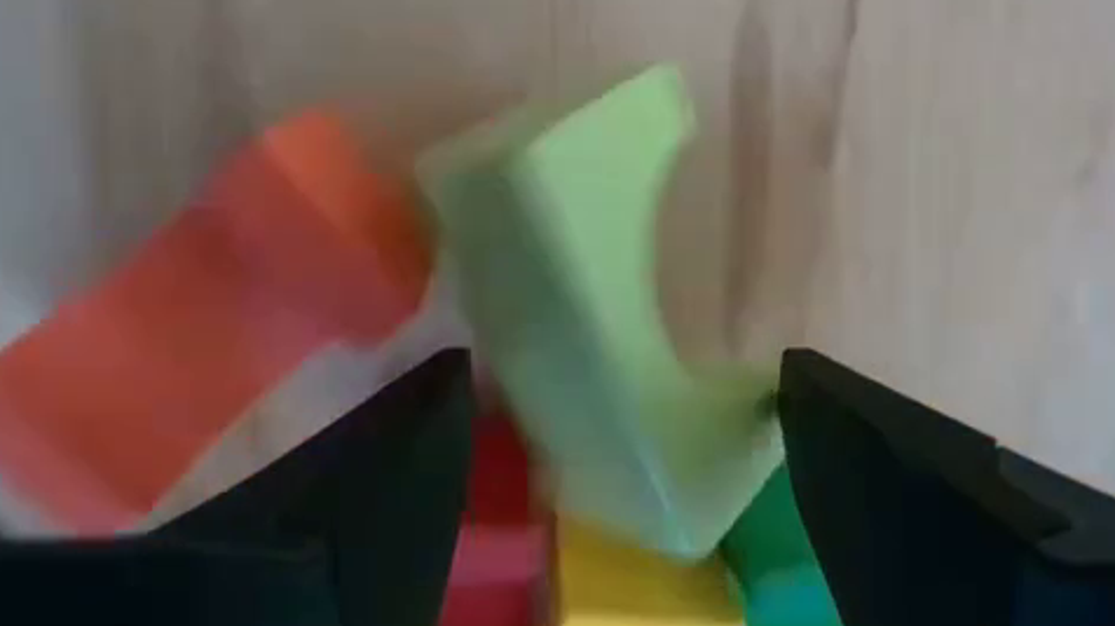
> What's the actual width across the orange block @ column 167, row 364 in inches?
1.0 inches
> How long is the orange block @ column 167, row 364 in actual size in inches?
2.7 inches
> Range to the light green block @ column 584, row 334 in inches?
3.5 inches
